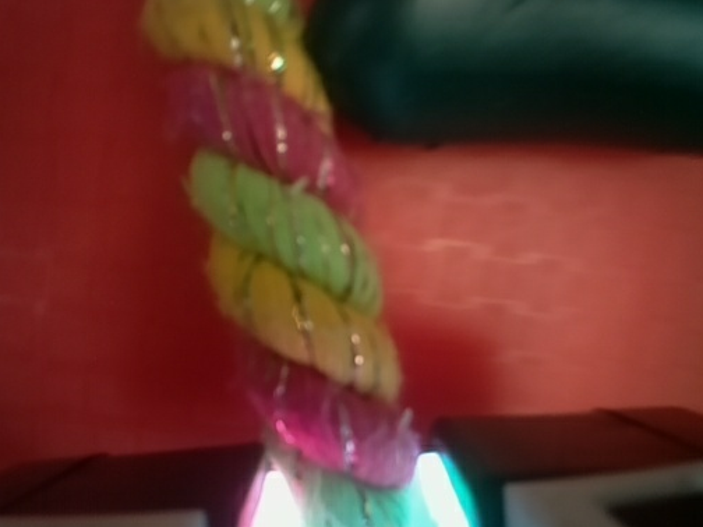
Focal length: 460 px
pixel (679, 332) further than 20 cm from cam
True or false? false
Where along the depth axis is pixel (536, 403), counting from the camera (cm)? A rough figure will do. Looks like 8 cm.
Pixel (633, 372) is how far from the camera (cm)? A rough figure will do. Its depth is about 8 cm.
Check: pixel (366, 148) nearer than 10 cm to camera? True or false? true
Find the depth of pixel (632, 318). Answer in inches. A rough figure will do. Its depth is about 3 in.
